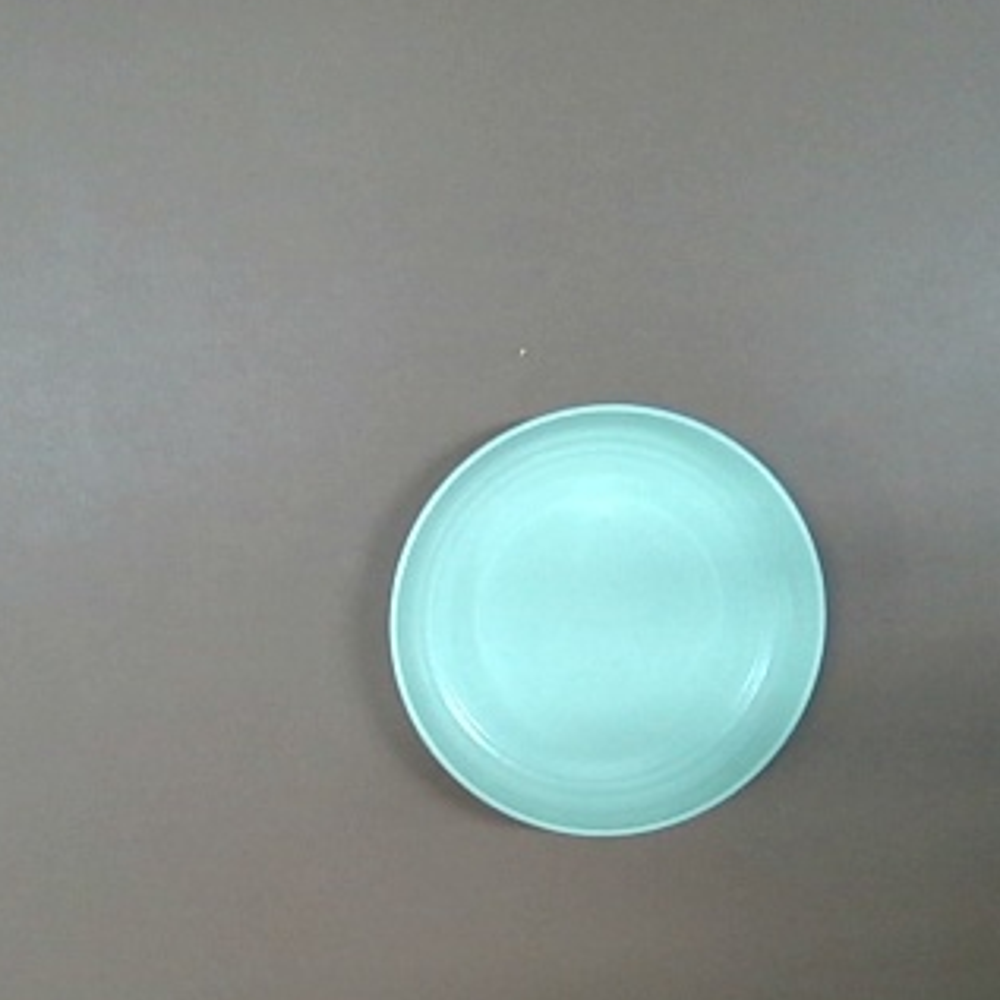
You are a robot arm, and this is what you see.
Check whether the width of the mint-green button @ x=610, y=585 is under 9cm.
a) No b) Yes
a) No
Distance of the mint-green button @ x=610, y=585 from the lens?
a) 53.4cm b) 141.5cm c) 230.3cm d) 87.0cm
a) 53.4cm
